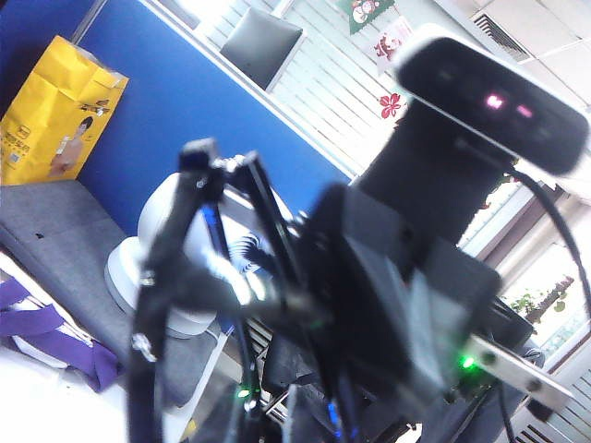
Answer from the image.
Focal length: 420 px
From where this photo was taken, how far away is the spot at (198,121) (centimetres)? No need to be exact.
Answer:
83 cm
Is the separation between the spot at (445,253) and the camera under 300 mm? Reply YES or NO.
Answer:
YES
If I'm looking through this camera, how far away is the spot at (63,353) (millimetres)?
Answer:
545 mm
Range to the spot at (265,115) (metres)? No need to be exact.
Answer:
0.83 m
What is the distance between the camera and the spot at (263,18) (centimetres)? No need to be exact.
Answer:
103 cm
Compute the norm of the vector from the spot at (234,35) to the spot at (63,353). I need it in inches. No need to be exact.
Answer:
33 in
